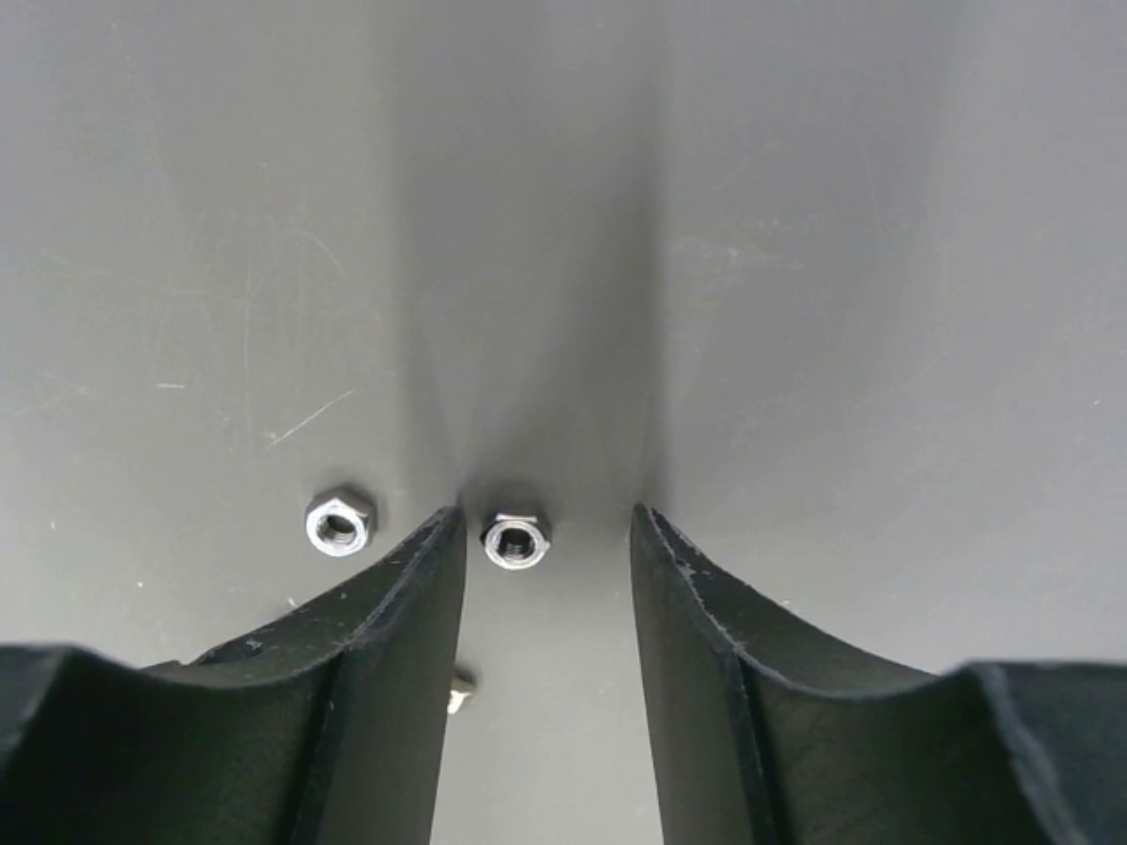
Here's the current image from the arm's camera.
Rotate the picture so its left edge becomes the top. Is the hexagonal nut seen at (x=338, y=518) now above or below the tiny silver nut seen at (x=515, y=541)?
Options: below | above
above
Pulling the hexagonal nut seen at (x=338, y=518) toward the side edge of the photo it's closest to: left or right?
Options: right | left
left
